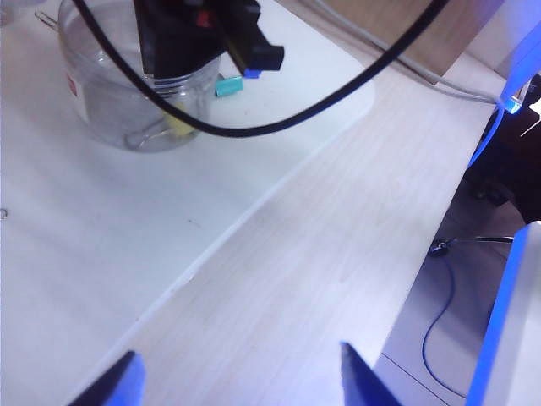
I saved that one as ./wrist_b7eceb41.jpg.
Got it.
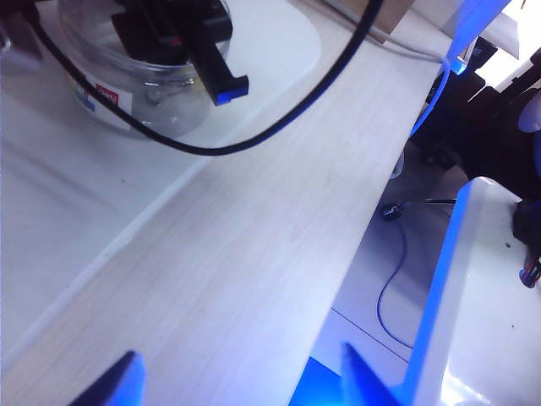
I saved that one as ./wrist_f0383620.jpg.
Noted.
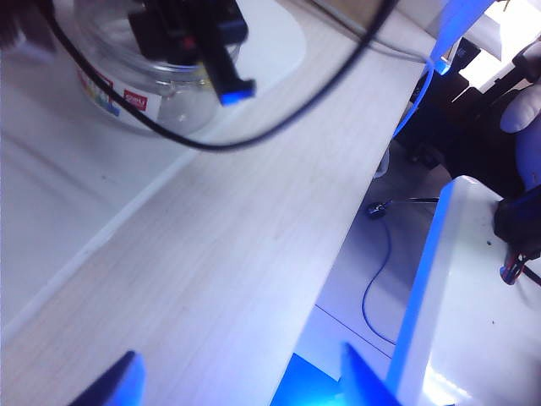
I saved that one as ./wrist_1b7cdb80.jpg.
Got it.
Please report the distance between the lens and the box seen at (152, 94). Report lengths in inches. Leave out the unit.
9.0
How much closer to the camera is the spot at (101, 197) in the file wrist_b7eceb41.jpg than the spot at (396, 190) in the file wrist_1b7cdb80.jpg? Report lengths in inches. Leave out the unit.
52.2
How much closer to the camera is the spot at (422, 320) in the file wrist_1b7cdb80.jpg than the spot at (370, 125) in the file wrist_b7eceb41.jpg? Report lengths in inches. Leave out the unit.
3.5
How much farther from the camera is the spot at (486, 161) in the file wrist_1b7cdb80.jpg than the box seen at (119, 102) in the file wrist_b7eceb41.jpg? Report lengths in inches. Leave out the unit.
37.9
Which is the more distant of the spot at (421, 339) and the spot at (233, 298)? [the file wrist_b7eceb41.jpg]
spot at (421, 339)
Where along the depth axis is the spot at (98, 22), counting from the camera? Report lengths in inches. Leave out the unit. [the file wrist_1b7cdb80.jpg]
8.2
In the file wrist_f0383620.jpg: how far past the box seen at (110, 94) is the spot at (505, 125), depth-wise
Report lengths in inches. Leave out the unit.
38.2
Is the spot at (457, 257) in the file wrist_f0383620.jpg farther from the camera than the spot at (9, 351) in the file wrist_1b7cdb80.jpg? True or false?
true
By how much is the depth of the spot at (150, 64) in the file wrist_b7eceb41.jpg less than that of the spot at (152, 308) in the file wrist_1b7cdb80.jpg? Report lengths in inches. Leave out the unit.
1.9
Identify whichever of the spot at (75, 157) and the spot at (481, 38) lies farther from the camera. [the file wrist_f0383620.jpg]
spot at (481, 38)
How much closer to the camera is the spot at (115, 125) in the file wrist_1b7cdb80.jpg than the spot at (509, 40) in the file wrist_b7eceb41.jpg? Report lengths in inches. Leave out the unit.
11.2
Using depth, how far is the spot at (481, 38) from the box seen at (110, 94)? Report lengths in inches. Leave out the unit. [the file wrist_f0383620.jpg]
48.6
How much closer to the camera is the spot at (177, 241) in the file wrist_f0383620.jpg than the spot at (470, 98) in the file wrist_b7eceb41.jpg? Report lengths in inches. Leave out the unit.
9.1
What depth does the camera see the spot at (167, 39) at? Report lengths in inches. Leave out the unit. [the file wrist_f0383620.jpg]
7.6
